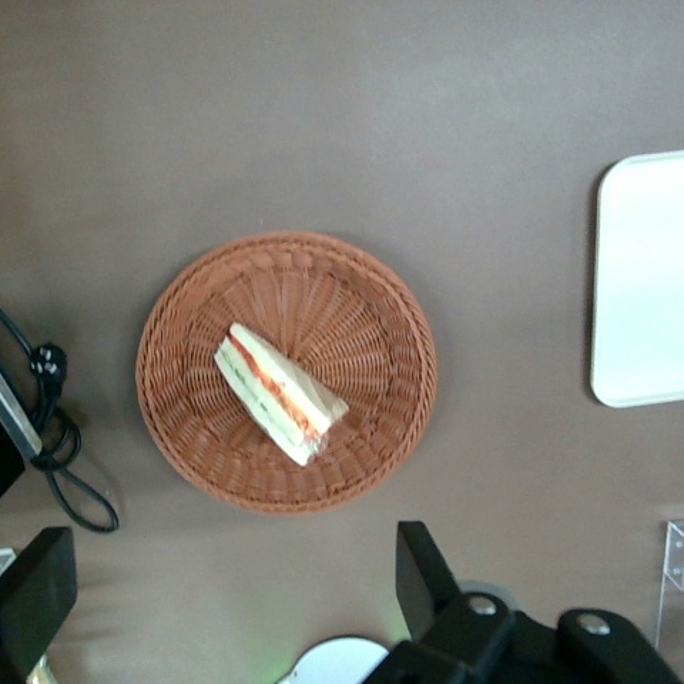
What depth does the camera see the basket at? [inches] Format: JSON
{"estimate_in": 22.6}
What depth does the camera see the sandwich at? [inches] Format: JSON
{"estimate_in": 19.8}
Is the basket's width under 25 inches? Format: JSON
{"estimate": true}
